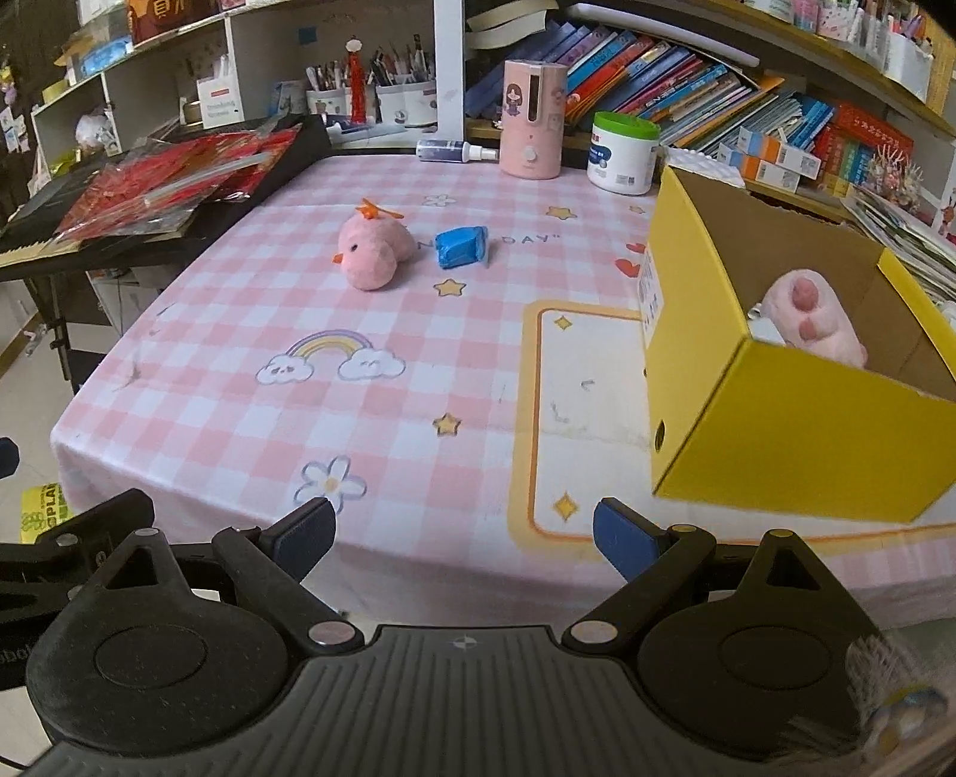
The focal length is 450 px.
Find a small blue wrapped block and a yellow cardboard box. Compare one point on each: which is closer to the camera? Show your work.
Small blue wrapped block: at (459, 247), depth ≈ 37.1 cm
Yellow cardboard box: at (795, 455), depth ≈ 17.5 cm
Compare the depths: 17.5 < 37.1
Closer: yellow cardboard box
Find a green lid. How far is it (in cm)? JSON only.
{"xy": [627, 125], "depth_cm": 45.7}
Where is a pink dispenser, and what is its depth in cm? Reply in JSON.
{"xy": [533, 120], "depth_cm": 47.8}
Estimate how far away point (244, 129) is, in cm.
56.9
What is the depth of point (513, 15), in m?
0.47
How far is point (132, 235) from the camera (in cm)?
41.7
